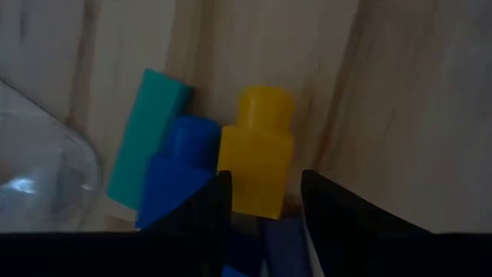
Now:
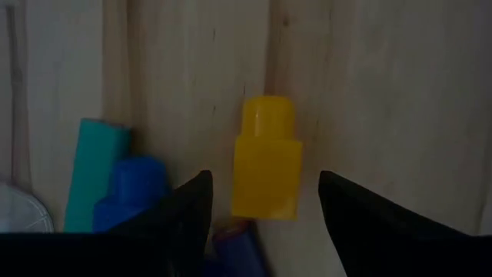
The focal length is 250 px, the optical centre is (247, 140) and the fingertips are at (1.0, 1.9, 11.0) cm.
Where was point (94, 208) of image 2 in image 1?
[146, 163]
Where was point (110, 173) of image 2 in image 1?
[166, 127]
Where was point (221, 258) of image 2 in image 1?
[263, 239]
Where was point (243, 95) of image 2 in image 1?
[315, 73]
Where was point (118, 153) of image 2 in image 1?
[177, 108]
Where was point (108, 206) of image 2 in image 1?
[162, 161]
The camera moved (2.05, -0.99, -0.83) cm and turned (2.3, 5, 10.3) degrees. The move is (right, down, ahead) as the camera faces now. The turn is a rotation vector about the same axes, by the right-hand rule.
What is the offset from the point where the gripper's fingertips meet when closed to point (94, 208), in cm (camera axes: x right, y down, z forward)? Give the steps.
In image 1: (146, 163)
Lens distortion: small
Without the rotation = (146, 163) rotated by (-2.3, -5, -10.3) degrees = (126, 195)
Parallax in x = 126 - 94 = 32 px
Pixels from centre = 126 - 247 = -121 px
Depth = (focal length * move right - pixels from centre * move ahead) / parallax = (250 * 2.05 - (-121) * (-0.83)) / 32 = (512.5 - 100.43) / 32 = 412.07 / 32 = 12.9 cm
Right of the camera = (x - centre x) * depth / focal length = (94 - 247) * 12.9 / 250 = -7.9 cm
Down from the camera = (y - centre y) * depth / focal length = (208 - 140) * 12.9 / 250 = 3.5 cm
From the fingertips = (right, down, depth) - fingertips = (-7.9, 3.5, 12.9) - (1.0, 1.9, 11.0) = (-8.9, 1.6, 1.9) cm
Would closing now pinch that exact spot? no
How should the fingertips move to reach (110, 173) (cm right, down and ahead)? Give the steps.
In image 1: (166, 127)
Lens distortion: small
Without the rotation = (166, 127) rotated by (-2.3, -5, -10.3) degrees = (141, 154)
Parallax in x = 141 - 110 = 31 px
Pixels from centre = 141 - 247 = -106 px
Depth = (focal length * move right - pixels from centre * move ahead) / parallax = (250 * 2.05 - (-106) * (-0.83)) / 31 = (512.5 - 87.98) / 31 = 424.52 / 31 = 13.7 cm
Right of the camera = (x - centre x) * depth / focal length = (110 - 247) * 13.7 / 250 = -7.5 cm
Down from the camera = (y - centre y) * depth / focal length = (173 - 140) * 13.7 / 250 = 1.8 cm
From the fingertips = (right, down, depth) - fingertips = (-7.5, 1.8, 13.7) - (1.0, 1.9, 11.0) = (-8.5, -0.1, 2.7) cm
Would closing now pinch that exact spot? no
